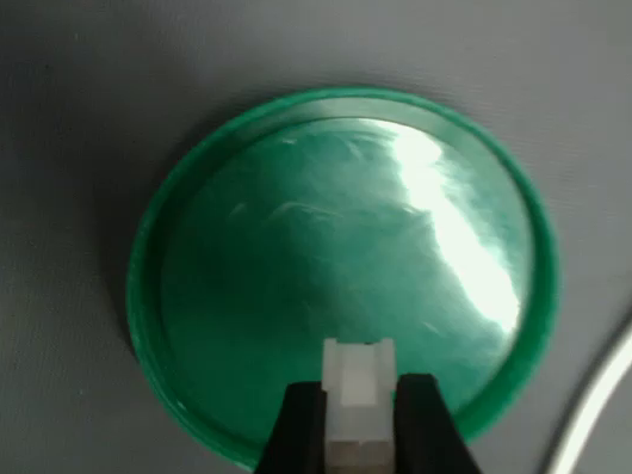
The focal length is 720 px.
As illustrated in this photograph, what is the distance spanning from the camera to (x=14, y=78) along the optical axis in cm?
13.3

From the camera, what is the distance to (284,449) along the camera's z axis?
9.3 centimetres

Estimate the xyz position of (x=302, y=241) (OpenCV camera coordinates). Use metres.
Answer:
(-0.003, 0.001, 0.144)

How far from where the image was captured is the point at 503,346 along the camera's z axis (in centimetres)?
15.2

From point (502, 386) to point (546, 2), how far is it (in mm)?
77

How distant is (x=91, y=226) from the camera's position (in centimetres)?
14.3

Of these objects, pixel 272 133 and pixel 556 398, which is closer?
pixel 272 133

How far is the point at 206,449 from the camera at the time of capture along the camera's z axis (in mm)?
162

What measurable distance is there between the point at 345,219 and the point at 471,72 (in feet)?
0.120

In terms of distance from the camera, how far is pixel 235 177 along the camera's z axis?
0.139 m

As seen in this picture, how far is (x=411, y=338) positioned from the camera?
151 mm

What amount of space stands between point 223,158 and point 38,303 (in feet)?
0.159

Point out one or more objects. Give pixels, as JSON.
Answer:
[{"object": "white terminal", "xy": [354, 428]}]

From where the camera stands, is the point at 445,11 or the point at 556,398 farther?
the point at 556,398

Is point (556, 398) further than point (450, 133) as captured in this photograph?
Yes

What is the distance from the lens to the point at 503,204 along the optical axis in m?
0.142

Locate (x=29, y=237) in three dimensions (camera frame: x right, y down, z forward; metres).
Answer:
(-0.055, 0.000, 0.143)
